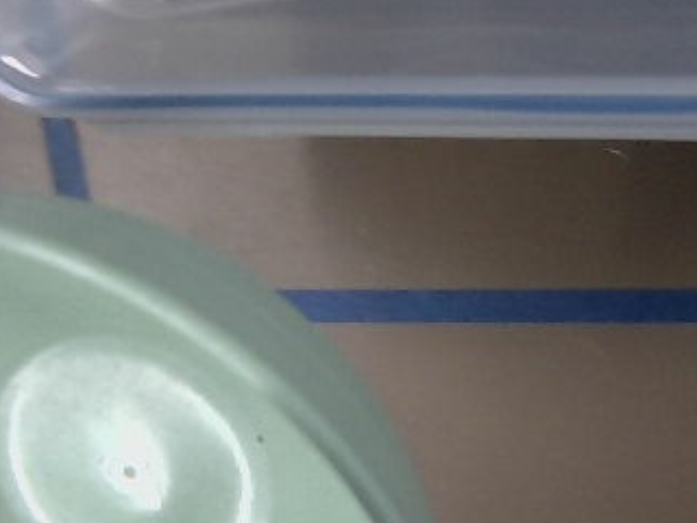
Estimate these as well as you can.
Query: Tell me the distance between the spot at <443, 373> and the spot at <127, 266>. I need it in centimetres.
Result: About 16.9 cm, straight-line.
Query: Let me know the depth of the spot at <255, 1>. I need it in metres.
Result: Maybe 0.258 m.
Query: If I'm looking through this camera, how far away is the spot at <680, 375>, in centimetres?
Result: Approximately 27.5 cm.
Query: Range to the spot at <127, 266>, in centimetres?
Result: That's 13.0 cm.
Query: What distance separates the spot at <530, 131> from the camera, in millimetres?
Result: I'd say 184 mm.
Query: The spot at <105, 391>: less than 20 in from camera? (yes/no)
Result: yes
